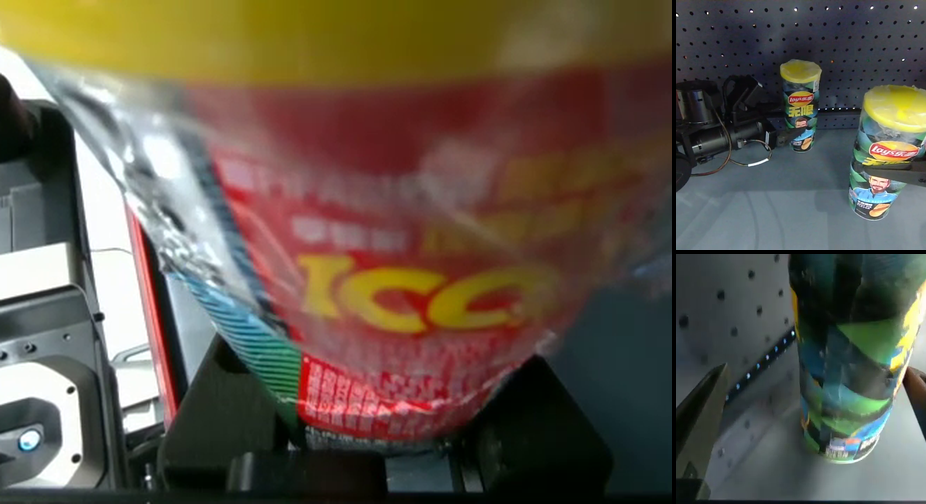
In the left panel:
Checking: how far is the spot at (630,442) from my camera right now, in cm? 22.8 cm
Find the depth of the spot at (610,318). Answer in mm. 254 mm
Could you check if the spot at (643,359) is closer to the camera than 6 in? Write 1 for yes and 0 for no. 0
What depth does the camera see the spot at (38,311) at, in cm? 42.8 cm
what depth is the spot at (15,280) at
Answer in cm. 42.5 cm
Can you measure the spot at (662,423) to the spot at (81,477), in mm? 408 mm
